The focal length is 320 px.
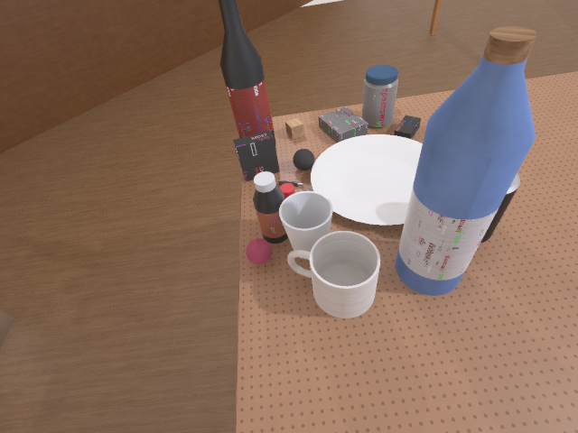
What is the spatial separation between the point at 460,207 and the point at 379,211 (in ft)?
0.737

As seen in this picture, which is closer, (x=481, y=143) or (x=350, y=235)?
(x=481, y=143)

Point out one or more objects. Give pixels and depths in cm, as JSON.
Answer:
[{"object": "bottle", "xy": [467, 165], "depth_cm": 27.5}, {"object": "cube", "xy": [294, 128], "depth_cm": 70.0}, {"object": "box", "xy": [342, 124], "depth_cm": 68.5}, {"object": "cup", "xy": [306, 216], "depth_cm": 50.3}]

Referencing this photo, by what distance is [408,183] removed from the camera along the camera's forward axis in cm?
57.7

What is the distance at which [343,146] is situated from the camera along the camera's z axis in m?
0.655

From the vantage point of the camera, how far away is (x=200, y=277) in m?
1.540

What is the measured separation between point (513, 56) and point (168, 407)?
1383 mm

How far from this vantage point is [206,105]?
106.78 inches

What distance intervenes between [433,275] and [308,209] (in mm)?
197

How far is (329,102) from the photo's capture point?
99.16 inches

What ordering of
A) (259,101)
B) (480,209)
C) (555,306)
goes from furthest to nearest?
1. (259,101)
2. (555,306)
3. (480,209)

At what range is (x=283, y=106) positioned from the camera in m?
2.554

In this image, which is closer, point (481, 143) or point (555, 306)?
point (481, 143)

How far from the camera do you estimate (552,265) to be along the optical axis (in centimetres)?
44.2

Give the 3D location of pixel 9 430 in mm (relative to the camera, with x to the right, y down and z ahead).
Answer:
(-1030, 791, 1179)

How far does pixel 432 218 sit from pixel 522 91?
0.137 m

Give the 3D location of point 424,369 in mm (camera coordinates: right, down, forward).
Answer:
(158, 179, 373)

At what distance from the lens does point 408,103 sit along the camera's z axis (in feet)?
2.511
